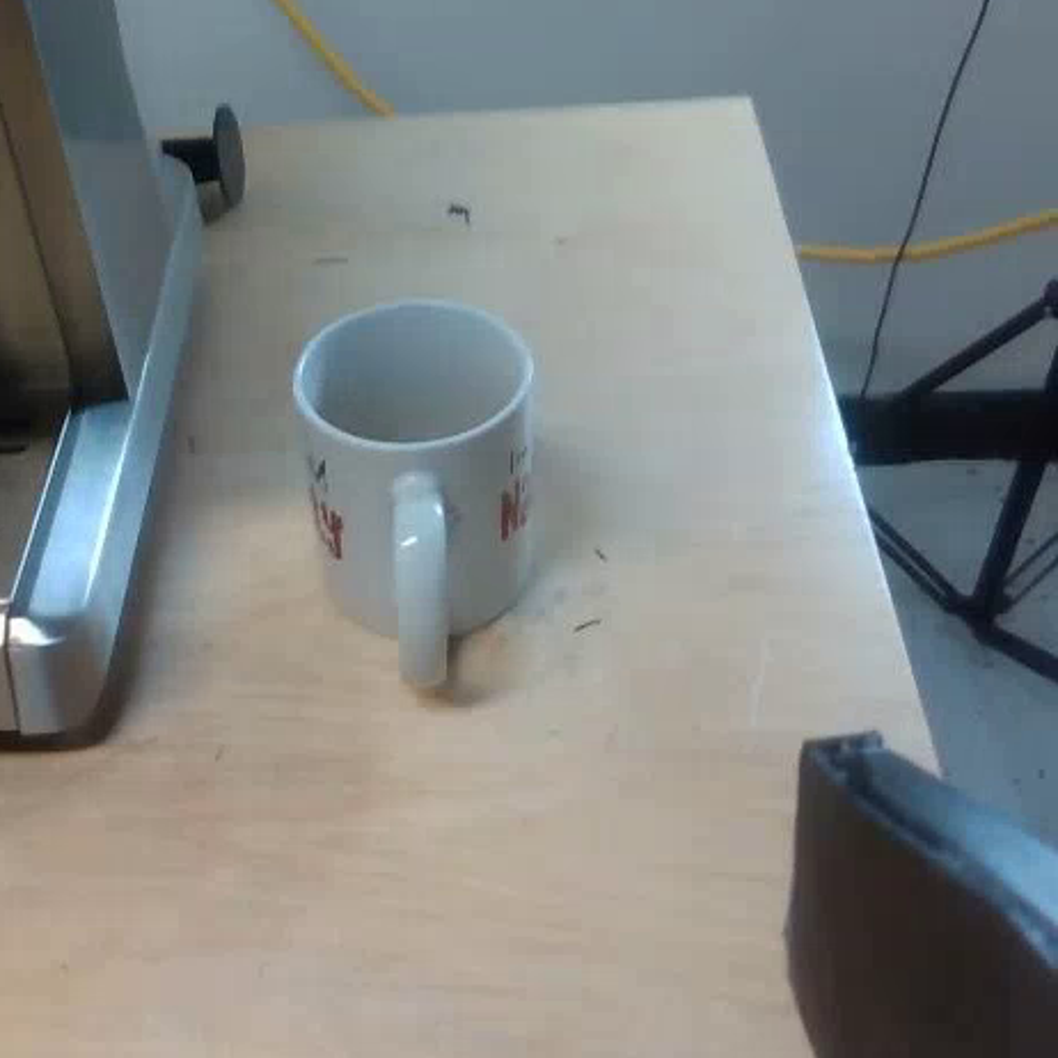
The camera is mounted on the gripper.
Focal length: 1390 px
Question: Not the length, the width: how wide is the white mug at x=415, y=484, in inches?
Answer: 2.9 inches

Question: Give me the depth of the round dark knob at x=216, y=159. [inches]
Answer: 27.5 inches.

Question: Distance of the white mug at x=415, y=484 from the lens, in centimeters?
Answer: About 44.7 centimeters.

